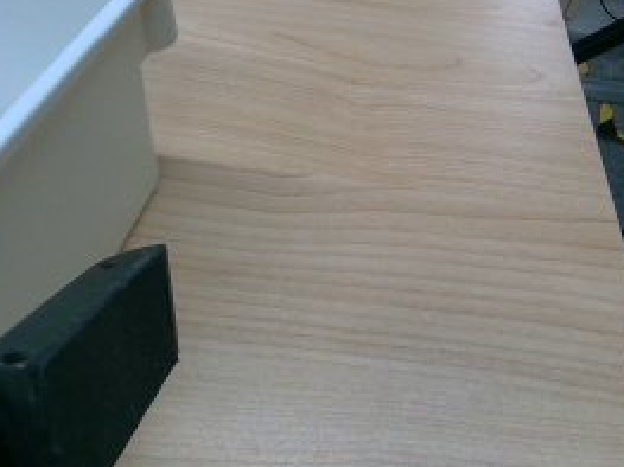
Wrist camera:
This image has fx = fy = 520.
Who's farther from the camera here, the point at x=338, y=401 or the point at x=24, y=283?

That would be the point at x=338, y=401.

Who's farther from the camera here, the point at x=530, y=278 or the point at x=615, y=93?

That would be the point at x=615, y=93.

Who's farther from the camera here, the point at x=587, y=183 or the point at x=397, y=273?

That would be the point at x=587, y=183.

